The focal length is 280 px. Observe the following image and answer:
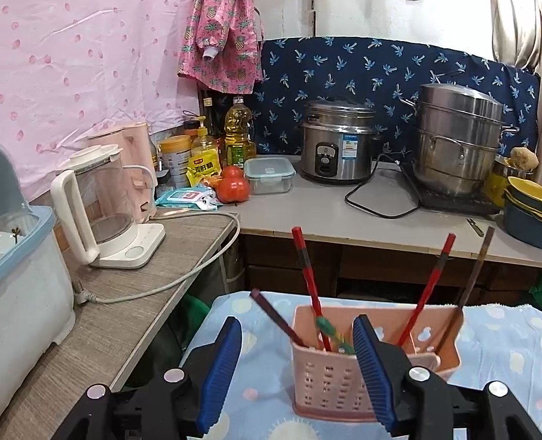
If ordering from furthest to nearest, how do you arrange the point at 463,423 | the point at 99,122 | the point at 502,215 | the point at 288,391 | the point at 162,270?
the point at 502,215
the point at 99,122
the point at 162,270
the point at 288,391
the point at 463,423

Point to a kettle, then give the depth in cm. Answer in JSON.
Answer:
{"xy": [100, 208], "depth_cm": 54.0}

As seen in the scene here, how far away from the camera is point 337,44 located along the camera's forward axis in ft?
2.90

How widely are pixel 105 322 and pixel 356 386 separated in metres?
0.37

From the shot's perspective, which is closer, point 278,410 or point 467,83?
point 278,410

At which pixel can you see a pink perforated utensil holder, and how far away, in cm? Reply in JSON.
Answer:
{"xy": [341, 380], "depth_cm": 23.2}

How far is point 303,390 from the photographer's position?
25.8 centimetres

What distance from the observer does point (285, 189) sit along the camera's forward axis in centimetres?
82.2

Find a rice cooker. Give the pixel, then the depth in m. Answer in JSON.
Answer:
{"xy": [339, 143], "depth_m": 0.794}

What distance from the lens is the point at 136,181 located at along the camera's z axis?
58.9 centimetres

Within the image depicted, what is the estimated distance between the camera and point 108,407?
5.6 cm

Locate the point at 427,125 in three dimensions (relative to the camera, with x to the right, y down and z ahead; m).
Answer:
(0.432, -0.279, 0.667)

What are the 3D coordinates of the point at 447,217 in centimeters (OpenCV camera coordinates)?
(49.8, -1.9, 67.7)

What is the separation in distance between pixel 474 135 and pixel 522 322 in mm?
497

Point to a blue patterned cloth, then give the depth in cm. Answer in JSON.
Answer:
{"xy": [513, 376], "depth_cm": 25.0}

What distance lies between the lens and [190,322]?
68.8 cm

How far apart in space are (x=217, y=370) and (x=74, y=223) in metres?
0.44

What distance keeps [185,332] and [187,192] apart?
1.245 feet

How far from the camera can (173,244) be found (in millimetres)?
546

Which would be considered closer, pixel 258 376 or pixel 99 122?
pixel 258 376

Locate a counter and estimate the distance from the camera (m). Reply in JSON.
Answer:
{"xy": [341, 222], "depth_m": 0.658}

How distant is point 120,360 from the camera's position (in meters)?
0.30
